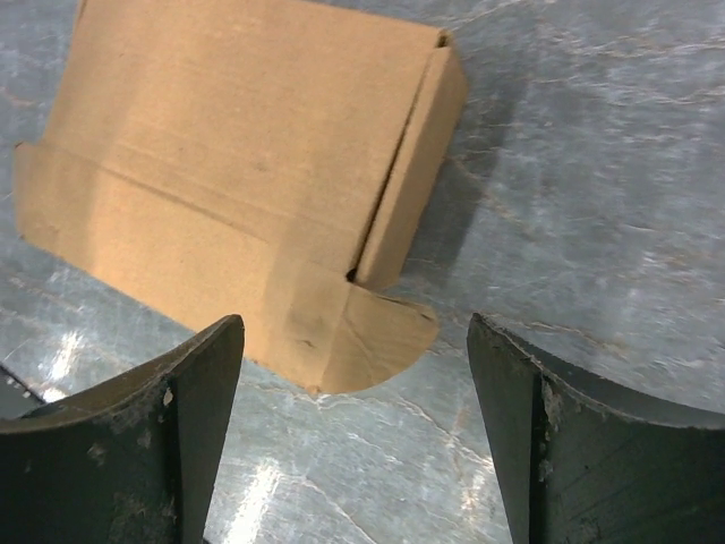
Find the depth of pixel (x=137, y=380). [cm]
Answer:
9.3 cm or so.
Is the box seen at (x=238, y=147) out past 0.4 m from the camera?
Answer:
no
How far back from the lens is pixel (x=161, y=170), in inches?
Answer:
That's 7.3 in.
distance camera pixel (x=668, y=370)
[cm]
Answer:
17.4 cm from the camera.
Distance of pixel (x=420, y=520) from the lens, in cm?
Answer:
21.3 cm.
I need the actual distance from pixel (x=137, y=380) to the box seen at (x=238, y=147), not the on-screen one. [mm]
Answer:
108 mm
